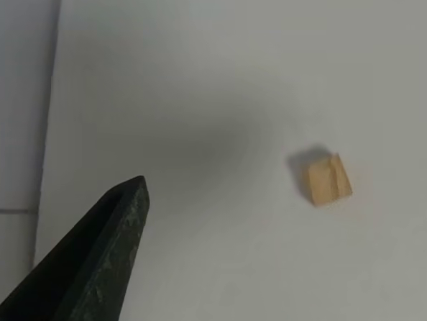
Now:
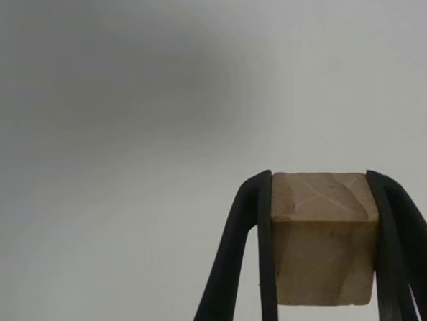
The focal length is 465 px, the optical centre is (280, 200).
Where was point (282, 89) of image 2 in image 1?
[337, 13]
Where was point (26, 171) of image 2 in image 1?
[153, 101]
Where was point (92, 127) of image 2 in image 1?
[199, 61]
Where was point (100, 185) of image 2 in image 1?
[207, 103]
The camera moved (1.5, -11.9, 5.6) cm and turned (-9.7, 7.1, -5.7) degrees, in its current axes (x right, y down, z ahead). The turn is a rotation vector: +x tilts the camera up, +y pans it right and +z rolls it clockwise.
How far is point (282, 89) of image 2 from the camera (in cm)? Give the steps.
Same point in image 1: (337, 13)
Lens distortion: small
With the camera's turn undone = (337, 13) rotated by (9.7, -7.1, 5.7) degrees = (305, -79)
Disparity in y = -79 - 89 = -168 px
Pixels from centre = -79 - 200 = -279 px
Depth = (focal length * move down - pixels from centre * move ahead) / disparity = (465 * (-11.9) - (-279) * 5.6) / (-168) = (-5533.5 - (-1562.4)) / (-168) = -3971.1 / (-168) = 23.6 cm
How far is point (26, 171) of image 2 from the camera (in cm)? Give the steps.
Same point in image 1: (153, 101)
Lens distortion: small
With the camera's turn undone = (153, 101) rotated by (9.7, -7.1, 5.7) degrees = (95, -8)
Disparity in y = -8 - 171 = -179 px
Pixels from centre = -8 - 200 = -208 px
Depth = (focal length * move down - pixels from centre * move ahead) / disparity = (465 * (-11.9) - (-208) * 5.6) / (-179) = (-5533.5 - (-1164.8)) / (-179) = -4368.7 / (-179) = 24.4 cm
